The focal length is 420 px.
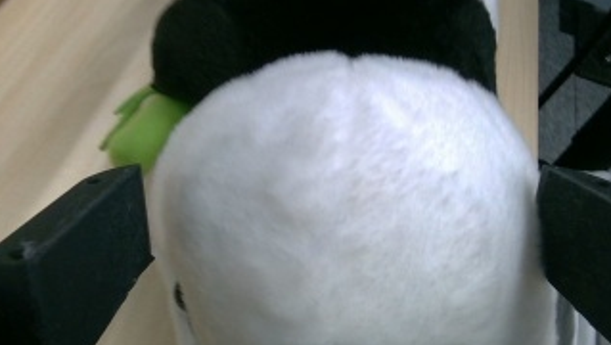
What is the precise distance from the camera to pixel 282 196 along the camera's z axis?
0.085 metres

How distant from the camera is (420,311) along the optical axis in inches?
3.39

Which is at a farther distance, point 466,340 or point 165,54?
point 165,54

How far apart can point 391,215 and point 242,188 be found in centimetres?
3.1

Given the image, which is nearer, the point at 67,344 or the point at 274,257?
the point at 67,344

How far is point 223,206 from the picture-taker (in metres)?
0.088

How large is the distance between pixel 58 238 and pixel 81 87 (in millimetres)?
183

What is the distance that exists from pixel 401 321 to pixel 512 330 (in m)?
0.029

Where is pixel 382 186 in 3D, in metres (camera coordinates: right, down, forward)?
(0.016, 0.003, 0.086)

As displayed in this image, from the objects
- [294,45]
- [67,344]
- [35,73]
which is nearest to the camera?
[67,344]

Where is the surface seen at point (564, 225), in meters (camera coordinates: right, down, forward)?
(0.051, 0.010, 0.083)

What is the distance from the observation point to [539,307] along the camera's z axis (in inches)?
3.71

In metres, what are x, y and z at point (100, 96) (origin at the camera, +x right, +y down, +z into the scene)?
(-0.108, -0.040, 0.215)

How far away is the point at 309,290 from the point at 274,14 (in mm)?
71

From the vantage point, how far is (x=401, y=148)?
0.292 ft

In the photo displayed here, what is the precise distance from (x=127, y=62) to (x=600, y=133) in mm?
451

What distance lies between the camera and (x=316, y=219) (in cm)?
8.4

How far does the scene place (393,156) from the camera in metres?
0.088

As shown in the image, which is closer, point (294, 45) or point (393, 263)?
point (393, 263)

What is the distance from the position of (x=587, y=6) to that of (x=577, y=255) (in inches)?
63.23

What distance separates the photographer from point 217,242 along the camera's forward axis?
0.289 feet

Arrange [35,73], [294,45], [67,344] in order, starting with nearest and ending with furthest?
[67,344] → [294,45] → [35,73]

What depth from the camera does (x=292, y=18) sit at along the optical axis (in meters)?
0.108
